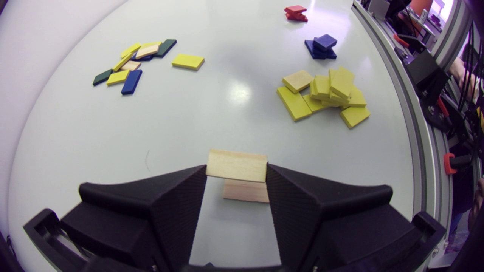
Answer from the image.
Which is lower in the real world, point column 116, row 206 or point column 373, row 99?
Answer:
Point column 373, row 99 is lower.
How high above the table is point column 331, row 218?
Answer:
Its height is 0.087m.
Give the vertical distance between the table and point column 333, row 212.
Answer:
It's 0.089m up.
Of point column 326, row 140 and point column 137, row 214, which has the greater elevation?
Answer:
It's point column 137, row 214.
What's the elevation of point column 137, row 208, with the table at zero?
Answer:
It's 0.094m up.
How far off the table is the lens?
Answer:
The camera is at 0.147m.
